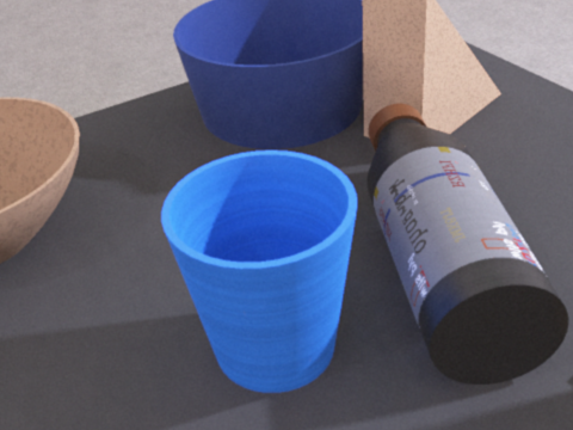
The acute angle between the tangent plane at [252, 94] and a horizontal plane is 80°.
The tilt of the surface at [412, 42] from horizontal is 90°.
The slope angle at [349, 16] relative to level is 81°.
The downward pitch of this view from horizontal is 37°.
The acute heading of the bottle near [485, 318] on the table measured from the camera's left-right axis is 83°.
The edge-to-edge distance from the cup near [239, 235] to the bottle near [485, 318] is 3 centimetres.
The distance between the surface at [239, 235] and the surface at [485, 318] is 11 centimetres.
